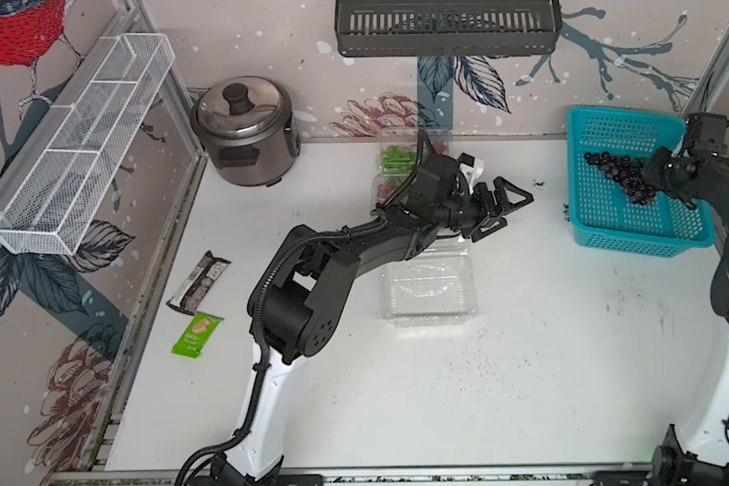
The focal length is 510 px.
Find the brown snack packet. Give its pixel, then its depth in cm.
(197, 285), 97.2 cm
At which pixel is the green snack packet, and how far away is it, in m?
(191, 342), 0.906 m
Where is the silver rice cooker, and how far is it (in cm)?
(248, 128), 101.4 cm
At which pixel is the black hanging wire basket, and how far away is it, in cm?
(374, 19), 95.7 cm
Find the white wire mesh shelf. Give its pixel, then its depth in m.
(123, 79), 0.912 m
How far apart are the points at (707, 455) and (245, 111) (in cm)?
95.0
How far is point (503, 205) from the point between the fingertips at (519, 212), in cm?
10.7
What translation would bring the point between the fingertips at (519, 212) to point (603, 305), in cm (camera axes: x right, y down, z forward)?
16.5, 17.7, 2.8
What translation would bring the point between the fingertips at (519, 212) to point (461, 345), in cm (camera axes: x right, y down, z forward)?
-10.6, 23.8, -1.5
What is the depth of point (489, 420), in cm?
83.6
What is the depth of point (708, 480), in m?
0.650
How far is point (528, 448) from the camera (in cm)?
81.0
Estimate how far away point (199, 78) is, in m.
1.143
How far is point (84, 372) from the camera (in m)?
0.863
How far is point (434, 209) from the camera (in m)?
0.803
